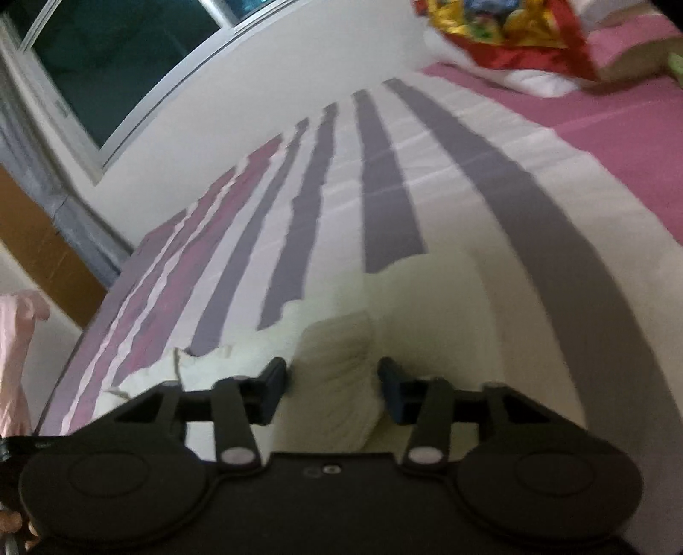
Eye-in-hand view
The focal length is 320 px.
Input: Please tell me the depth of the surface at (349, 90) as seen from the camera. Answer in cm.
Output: 89.0 centimetres
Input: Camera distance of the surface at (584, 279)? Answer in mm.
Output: 134 millimetres
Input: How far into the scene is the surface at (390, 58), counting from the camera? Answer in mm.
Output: 800 millimetres
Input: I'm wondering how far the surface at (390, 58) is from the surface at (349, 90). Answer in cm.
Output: 17.8 centimetres
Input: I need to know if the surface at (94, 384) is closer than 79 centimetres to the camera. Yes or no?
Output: yes
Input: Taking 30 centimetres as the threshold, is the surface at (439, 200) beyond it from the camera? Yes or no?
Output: no
